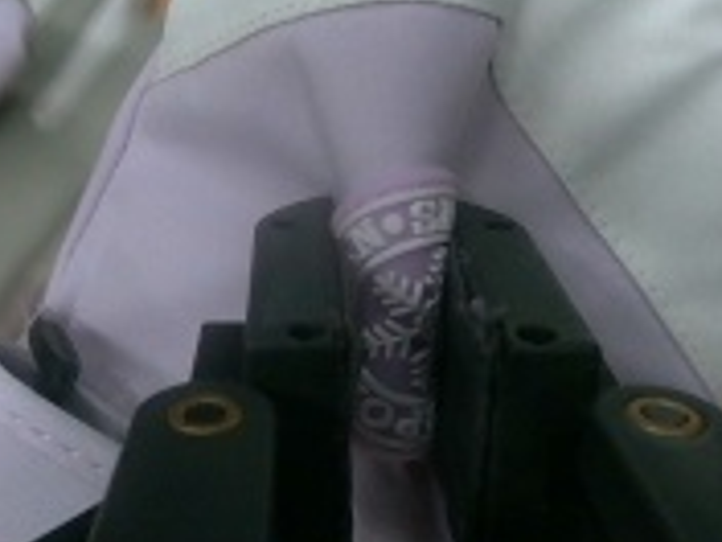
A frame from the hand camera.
the point at (576, 408) range from camera: 7.8 centimetres.
the point at (186, 310) range from camera: 10.9 centimetres.
the point at (416, 240) range from camera: 9.4 centimetres.
the point at (580, 461) range from camera: 7.8 centimetres.
the point at (662, 396) range from camera: 7.8 centimetres.
the point at (367, 420) range from camera: 9.6 centimetres.
the point at (559, 379) depth from viewpoint: 7.7 centimetres.
